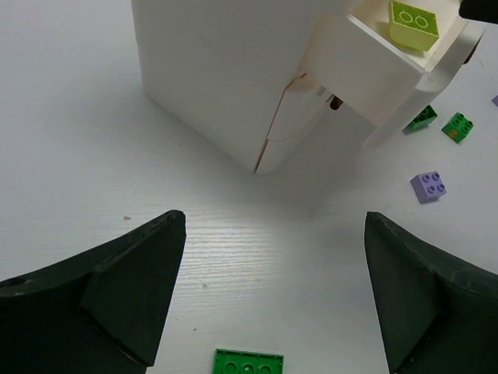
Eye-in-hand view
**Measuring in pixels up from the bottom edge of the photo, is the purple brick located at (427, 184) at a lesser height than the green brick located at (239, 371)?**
no

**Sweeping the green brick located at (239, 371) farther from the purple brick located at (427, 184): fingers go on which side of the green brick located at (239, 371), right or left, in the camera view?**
right

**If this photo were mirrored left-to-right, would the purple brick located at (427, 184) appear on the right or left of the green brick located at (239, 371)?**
left

